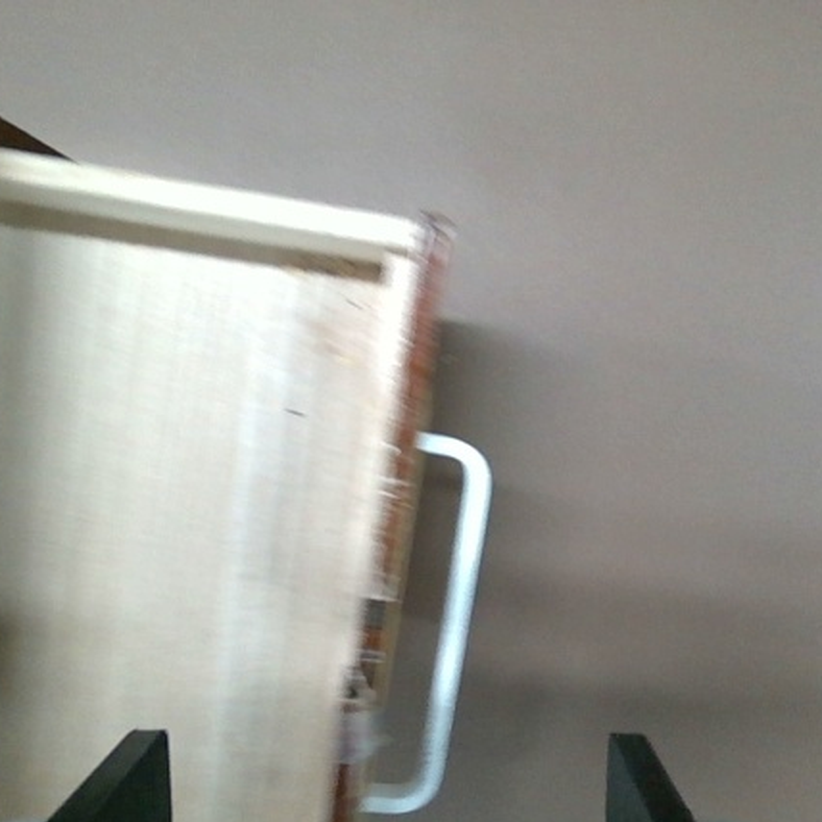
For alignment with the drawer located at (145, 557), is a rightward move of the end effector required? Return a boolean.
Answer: false
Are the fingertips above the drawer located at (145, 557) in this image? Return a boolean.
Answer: false
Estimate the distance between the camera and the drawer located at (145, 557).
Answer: roughly 13.4 in
